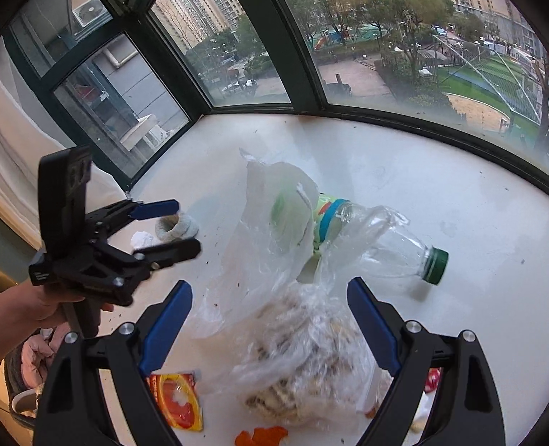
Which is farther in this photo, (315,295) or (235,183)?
(235,183)

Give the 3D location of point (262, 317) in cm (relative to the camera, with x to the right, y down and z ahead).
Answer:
(-0.9, 7.4, 16.1)

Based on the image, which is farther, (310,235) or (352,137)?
(352,137)

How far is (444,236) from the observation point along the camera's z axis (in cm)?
19.3

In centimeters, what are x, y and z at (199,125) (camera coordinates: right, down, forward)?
(-26.8, -35.3, 70.3)

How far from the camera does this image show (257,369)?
0.141 metres

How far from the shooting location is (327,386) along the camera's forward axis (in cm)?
11.7

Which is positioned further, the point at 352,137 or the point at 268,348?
the point at 352,137

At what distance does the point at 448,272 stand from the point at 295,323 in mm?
170

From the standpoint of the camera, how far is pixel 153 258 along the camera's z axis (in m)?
0.138

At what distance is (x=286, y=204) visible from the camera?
21.7 cm

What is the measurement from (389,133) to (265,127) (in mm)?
281

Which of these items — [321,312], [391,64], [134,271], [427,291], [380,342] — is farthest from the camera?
[391,64]

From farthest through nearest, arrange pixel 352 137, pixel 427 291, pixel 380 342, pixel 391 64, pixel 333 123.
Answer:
pixel 333 123 > pixel 352 137 > pixel 391 64 > pixel 427 291 > pixel 380 342

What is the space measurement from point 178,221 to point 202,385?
0.248 metres

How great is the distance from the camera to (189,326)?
0.856 ft

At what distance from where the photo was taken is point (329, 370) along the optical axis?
123mm

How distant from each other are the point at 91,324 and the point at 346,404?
0.238 meters

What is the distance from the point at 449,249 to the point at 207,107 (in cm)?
81.3

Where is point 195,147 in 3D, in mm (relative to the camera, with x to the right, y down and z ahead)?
(-228, -220, 586)

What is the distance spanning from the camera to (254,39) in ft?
1.141

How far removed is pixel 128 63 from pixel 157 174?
12.219ft

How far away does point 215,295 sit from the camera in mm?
275
